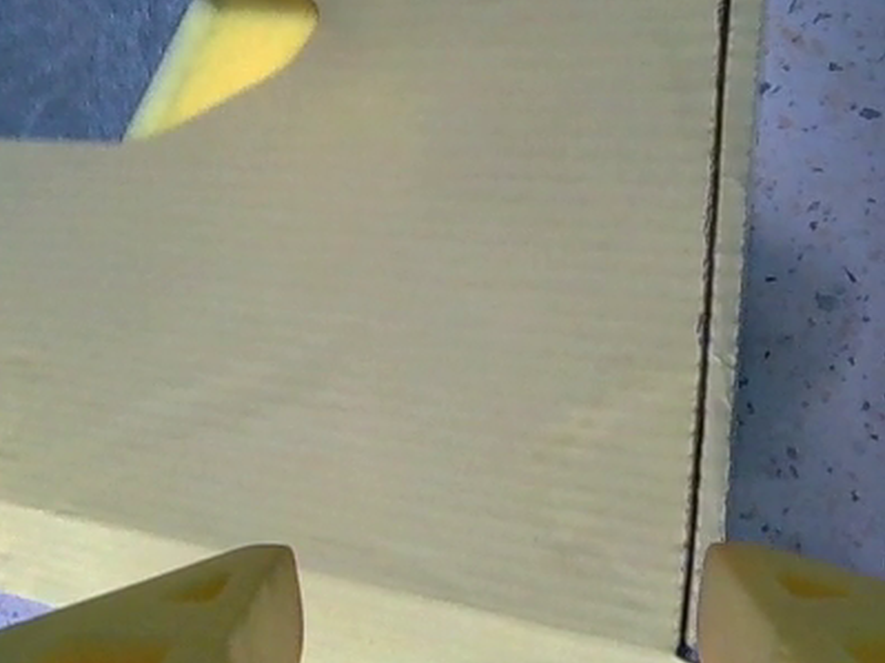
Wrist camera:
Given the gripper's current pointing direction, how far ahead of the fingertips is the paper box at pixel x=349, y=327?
3.6 inches

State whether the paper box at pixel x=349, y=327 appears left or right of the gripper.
Left

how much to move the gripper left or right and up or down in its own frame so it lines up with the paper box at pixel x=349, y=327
Left 1.2 inches and down 0.8 inches

